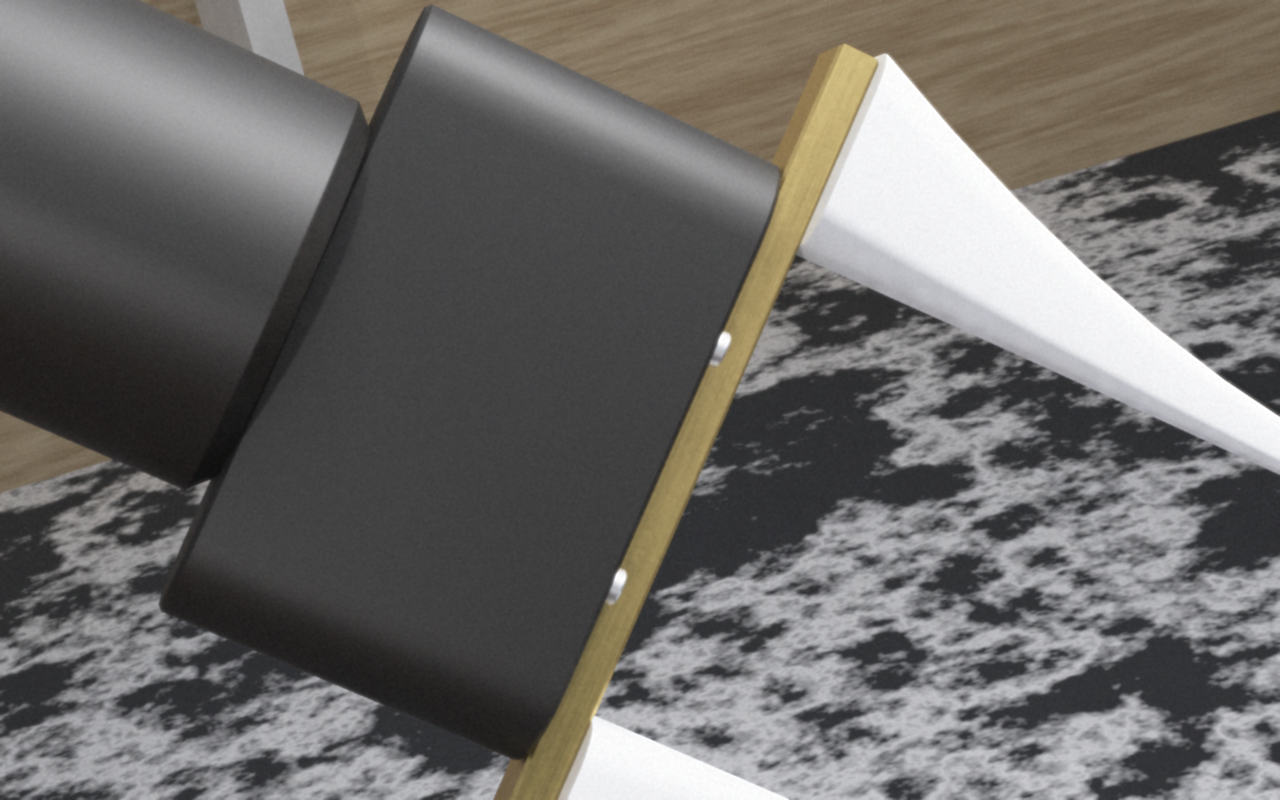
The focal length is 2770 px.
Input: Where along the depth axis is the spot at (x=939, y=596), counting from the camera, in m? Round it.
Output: 2.5 m.
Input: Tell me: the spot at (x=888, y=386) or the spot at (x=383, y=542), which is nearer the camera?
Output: The spot at (x=383, y=542).
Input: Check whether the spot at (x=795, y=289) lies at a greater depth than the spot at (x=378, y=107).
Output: Yes.
